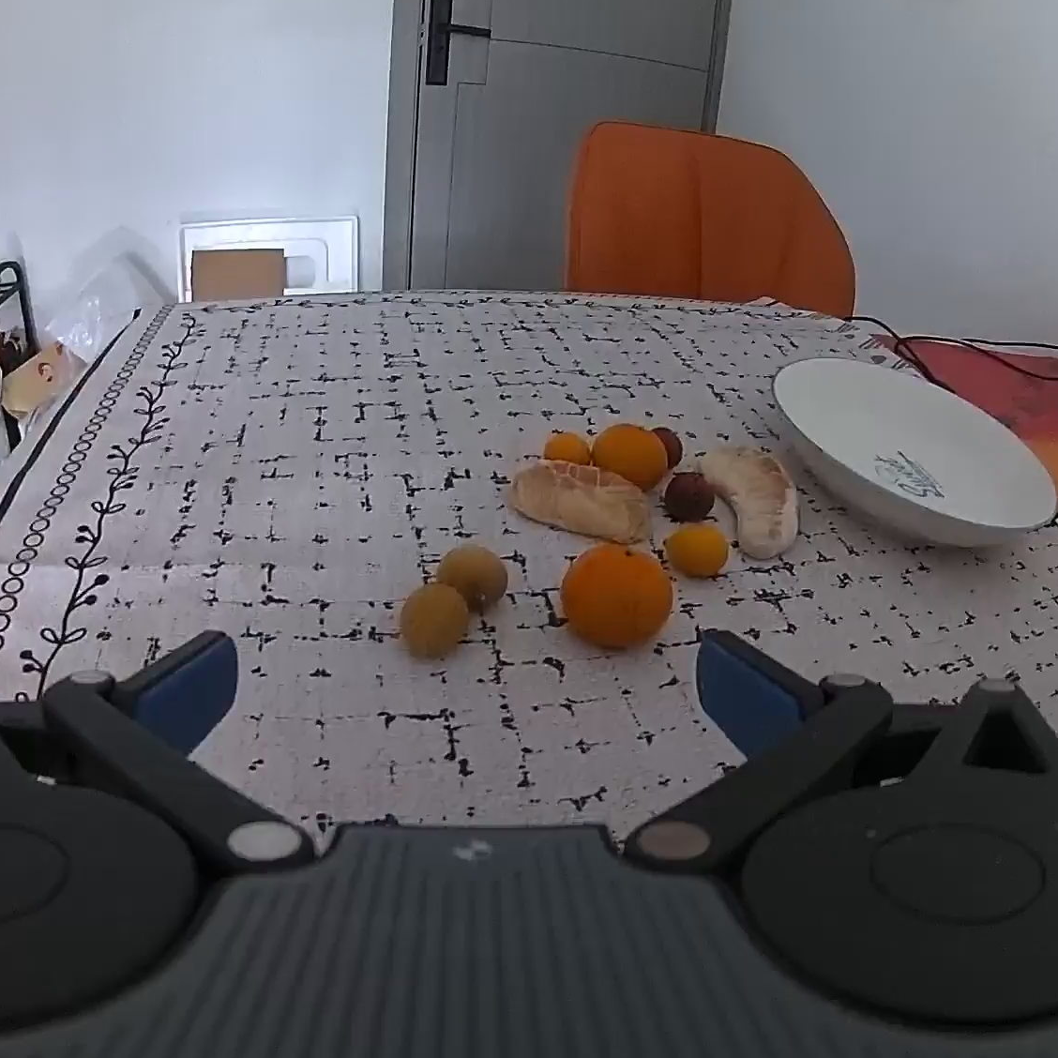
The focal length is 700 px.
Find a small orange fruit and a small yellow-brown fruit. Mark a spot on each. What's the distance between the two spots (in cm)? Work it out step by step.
Small orange fruit: pixel (615, 592), depth ≈ 25.6 cm
Small yellow-brown fruit: pixel (432, 617), depth ≈ 25.3 cm
Offset in the image plane ≈ 6.9 cm
Depth offset = 25.6 - 25.3 = 0.3 cm
Straight-line distance = sqrt(offset in the image plane^2 + depth offset^2) = sqrt(6.9^2 + 0.3^2) = 6.9 cm
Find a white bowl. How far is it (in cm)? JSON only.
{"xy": [901, 448], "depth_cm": 41.7}
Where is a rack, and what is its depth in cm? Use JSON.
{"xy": [0, 292], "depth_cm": 147.1}
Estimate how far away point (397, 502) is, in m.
0.337
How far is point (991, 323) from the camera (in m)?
0.898
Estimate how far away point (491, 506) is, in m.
0.344
